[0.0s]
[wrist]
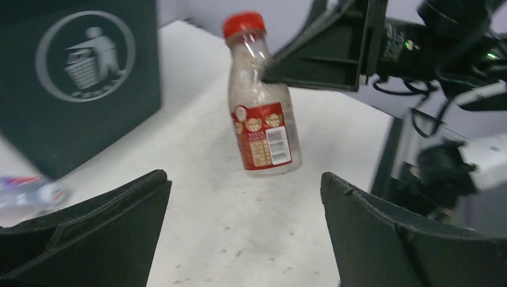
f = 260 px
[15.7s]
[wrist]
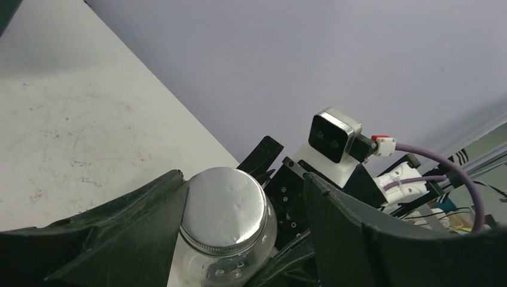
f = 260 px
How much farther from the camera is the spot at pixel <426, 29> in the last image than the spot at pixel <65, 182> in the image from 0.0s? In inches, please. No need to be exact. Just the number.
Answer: 6
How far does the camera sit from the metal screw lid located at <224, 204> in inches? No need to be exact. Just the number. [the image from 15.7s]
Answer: 6
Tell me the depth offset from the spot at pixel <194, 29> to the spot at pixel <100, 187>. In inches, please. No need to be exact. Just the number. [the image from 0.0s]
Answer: -14
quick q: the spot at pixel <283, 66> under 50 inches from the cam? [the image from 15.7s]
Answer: yes
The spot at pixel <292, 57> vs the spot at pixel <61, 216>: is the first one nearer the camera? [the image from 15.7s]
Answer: no
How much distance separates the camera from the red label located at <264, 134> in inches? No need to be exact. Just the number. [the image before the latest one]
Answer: 9
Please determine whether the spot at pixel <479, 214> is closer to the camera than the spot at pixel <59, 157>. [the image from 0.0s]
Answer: no
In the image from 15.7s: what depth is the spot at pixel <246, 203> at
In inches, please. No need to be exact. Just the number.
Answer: 6
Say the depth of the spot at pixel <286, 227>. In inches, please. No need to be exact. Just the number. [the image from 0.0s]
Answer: 17
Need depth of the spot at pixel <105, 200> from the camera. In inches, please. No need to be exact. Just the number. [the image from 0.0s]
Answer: 4
